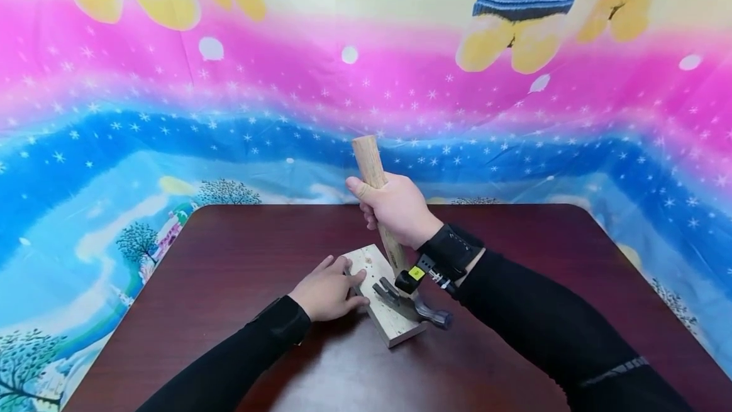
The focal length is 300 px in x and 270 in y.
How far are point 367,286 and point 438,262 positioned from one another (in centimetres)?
22.6

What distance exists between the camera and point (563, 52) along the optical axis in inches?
20.10

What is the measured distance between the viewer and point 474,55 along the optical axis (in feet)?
1.63

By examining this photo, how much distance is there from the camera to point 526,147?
2.104 ft

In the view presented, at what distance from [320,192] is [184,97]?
33.8 cm

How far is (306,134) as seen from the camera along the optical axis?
0.63 metres

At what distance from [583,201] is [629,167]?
15.7 centimetres

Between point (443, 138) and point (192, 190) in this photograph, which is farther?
point (192, 190)

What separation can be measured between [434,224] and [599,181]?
0.62m

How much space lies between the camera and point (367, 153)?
1.206 feet

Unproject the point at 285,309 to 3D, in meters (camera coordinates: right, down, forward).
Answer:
(-0.110, 0.157, 0.409)

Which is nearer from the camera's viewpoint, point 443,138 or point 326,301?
point 326,301

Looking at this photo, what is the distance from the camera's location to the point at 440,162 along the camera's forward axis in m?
0.63

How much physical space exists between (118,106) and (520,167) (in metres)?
0.83

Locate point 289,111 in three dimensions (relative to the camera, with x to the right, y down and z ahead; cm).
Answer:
(-15.1, -20.9, 59.5)

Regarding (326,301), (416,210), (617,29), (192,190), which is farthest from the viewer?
(192,190)

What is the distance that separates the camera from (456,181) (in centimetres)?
69.0

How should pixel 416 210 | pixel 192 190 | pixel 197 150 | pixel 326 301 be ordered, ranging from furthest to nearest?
pixel 192 190, pixel 197 150, pixel 326 301, pixel 416 210

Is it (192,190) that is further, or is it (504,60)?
(192,190)

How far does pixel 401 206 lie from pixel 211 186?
1.798 ft

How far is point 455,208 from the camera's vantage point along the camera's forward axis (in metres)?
0.78

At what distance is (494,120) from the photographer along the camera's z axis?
60.6 centimetres

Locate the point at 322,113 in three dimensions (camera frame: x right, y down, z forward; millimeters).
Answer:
(-81, -191, 559)
